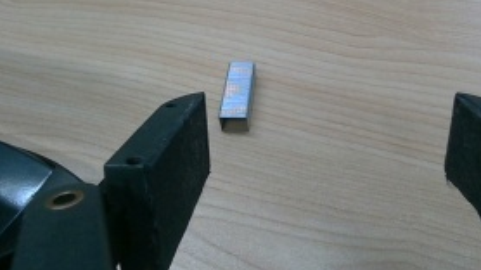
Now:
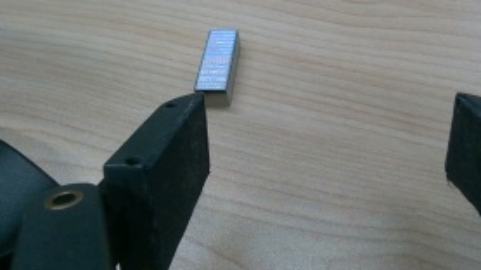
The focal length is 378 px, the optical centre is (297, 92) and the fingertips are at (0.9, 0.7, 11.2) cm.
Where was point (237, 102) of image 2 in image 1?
[255, 128]
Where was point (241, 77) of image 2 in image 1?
[257, 104]
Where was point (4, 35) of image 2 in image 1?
[43, 64]
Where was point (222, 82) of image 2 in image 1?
[243, 110]
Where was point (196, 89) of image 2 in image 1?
[220, 116]
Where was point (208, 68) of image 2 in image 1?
[230, 97]
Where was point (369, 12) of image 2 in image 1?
[370, 45]
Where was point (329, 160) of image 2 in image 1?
[337, 179]
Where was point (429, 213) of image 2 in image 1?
[423, 226]
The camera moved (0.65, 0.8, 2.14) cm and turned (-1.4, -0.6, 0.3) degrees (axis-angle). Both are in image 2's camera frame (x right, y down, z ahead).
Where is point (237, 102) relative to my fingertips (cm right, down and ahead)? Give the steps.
Same point in image 1: (255, 128)
Lens distortion: small
Without the rotation = (255, 128) rotated by (1.4, 0.6, -0.3) degrees = (259, 119)
Shift in x = 259 - 237 = 22 px
Pixels from centre = 259 - 297 = -38 px
Depth = (focal length * move right - pixels from centre * move ahead) / shift = (378 * 0.65 - (-38) * 2.14) / 22 = (245.7 - (-81.32)) / 22 = 327.02 / 22 = 14.9 cm
Right of the camera = (x - centre x) * depth / focal length = (237 - 297) * 14.9 / 378 = -2.4 cm
Down from the camera = (y - centre y) * depth / focal length = (102 - 92) * 14.9 / 378 = 0.4 cm
From the fingertips = (right, down, depth) - fingertips = (-2.4, 0.4, 14.9) - (0.9, 0.7, 11.2) = (-3.3, -0.3, 3.7) cm
Between the fingers? no
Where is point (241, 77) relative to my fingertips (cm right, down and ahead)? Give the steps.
Same point in image 1: (257, 104)
Lens distortion: small
Without the rotation = (257, 104) rotated by (1.4, 0.6, -0.3) degrees = (261, 95)
Shift in x = 261 - 241 = 20 px
Pixels from centre = 261 - 297 = -36 px
Depth = (focal length * move right - pixels from centre * move ahead) / shift = (378 * 0.65 - (-36) * 2.14) / 20 = (245.7 - (-77.04)) / 20 = 322.74 / 20 = 16.1 cm
Right of the camera = (x - centre x) * depth / focal length = (241 - 297) * 16.1 / 378 = -2.4 cm
Down from the camera = (y - centre y) * depth / focal length = (77 - 92) * 16.1 / 378 = -0.6 cm
From the fingertips = (right, down, depth) - fingertips = (-2.4, -0.6, 16.1) - (0.9, 0.7, 11.2) = (-3.3, -1.3, 4.9) cm
Between the fingers? no
